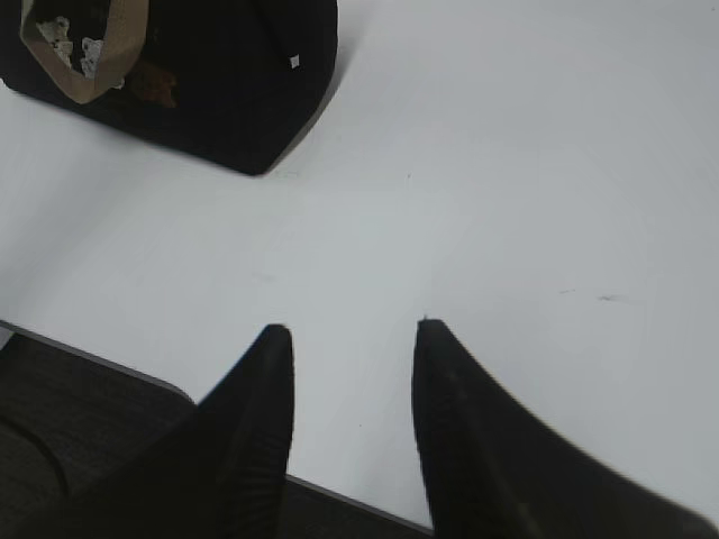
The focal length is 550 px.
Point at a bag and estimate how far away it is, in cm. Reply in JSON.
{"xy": [225, 78], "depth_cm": 38.9}
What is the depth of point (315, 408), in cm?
33.3
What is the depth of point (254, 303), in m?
0.372
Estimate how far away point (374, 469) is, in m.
0.314
